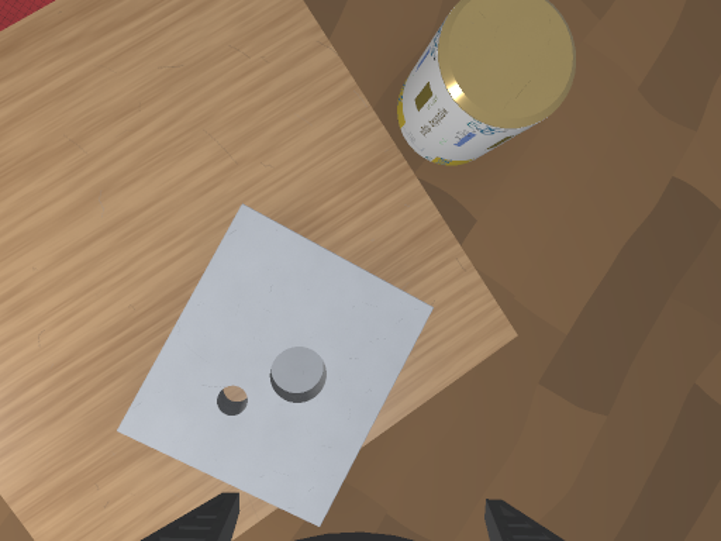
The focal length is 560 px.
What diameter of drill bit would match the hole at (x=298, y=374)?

3 centimeters

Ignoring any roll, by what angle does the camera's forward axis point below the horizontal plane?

82°

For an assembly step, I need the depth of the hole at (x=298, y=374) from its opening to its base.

3 centimeters

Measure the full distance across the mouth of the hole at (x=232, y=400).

2 centimeters

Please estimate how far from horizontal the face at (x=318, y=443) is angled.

0°

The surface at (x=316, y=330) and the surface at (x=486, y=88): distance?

17 centimeters

